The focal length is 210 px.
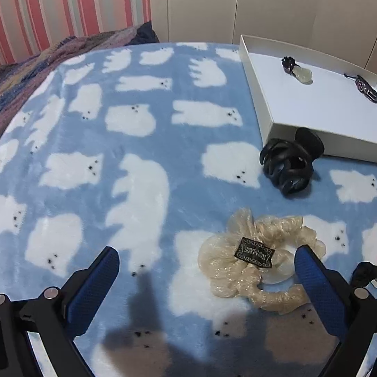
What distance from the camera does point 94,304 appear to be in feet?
0.26

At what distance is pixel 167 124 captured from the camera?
211 mm

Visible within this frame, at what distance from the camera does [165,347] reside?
11.2 cm

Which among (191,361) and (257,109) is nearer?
(191,361)

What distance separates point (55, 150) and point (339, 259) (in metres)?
0.29

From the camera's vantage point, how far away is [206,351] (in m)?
0.11

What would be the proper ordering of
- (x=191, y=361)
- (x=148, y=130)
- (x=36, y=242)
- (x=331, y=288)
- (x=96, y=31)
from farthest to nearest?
1. (x=96, y=31)
2. (x=148, y=130)
3. (x=36, y=242)
4. (x=191, y=361)
5. (x=331, y=288)

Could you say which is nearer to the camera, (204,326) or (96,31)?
(204,326)

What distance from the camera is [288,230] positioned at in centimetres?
12.9

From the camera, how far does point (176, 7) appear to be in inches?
28.83

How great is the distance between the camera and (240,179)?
7.02 inches

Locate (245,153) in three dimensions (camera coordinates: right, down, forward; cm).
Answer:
(5.3, -3.3, 19.4)

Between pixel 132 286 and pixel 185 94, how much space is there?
212 millimetres

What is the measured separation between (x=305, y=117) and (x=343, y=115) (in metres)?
0.08

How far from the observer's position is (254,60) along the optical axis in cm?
29.8

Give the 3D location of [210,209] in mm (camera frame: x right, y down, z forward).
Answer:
(17, 16, 163)

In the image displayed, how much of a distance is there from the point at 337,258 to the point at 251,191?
9.5 centimetres
